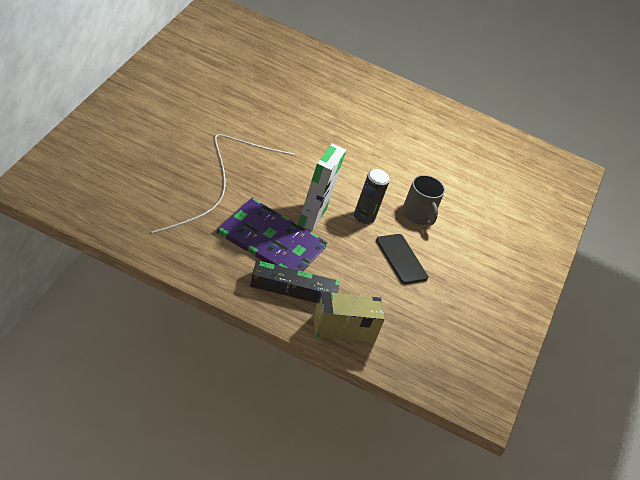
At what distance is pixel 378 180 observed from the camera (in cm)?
258.2

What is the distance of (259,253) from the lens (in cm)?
249.3

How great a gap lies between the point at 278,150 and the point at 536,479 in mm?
1133

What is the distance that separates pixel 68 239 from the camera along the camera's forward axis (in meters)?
2.419

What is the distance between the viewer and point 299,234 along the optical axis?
8.425 feet

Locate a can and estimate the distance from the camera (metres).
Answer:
[371,196], 2.605 metres

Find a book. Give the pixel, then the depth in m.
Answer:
(271, 236), 2.541 m

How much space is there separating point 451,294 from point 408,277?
10.6 centimetres

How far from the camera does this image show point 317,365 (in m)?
2.351

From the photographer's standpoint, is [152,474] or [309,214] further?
[152,474]

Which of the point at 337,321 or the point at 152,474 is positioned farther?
the point at 152,474

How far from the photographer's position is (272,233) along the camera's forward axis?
2549 millimetres

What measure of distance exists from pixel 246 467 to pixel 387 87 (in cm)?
108.7

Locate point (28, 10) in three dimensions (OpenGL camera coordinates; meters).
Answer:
(-0.585, 0.460, -2.265)

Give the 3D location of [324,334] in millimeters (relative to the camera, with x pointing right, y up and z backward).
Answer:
(9, -199, -2372)

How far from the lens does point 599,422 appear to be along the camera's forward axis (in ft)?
10.636

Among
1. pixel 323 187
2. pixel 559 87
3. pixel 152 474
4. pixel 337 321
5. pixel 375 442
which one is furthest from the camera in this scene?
pixel 559 87

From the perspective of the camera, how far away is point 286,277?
7.960ft

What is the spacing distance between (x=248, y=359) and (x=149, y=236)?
733 mm
